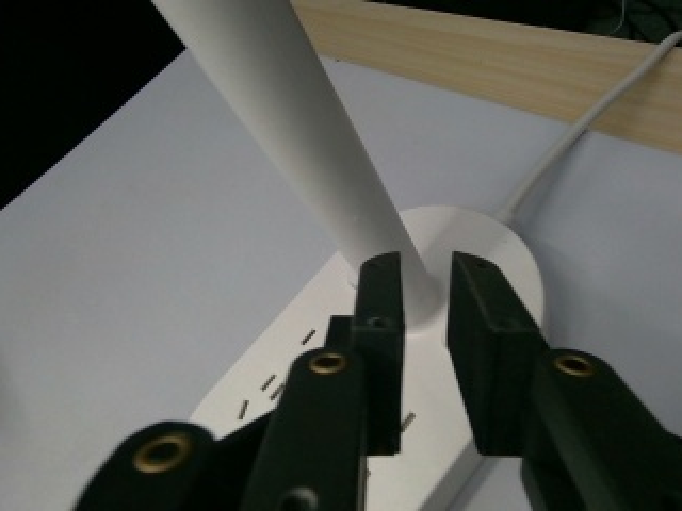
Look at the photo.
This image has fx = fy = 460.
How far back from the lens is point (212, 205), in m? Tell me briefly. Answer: Point (212, 205) appears at a camera distance of 0.325 m.
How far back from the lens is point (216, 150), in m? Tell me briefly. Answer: Point (216, 150) appears at a camera distance of 0.360 m.
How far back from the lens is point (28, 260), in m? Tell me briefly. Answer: Point (28, 260) appears at a camera distance of 0.384 m.
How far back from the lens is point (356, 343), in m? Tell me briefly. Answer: Point (356, 343) appears at a camera distance of 0.074 m.
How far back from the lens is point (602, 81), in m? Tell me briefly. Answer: Point (602, 81) appears at a camera distance of 0.259 m.
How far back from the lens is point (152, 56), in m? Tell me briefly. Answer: Point (152, 56) appears at a camera distance of 0.553 m.
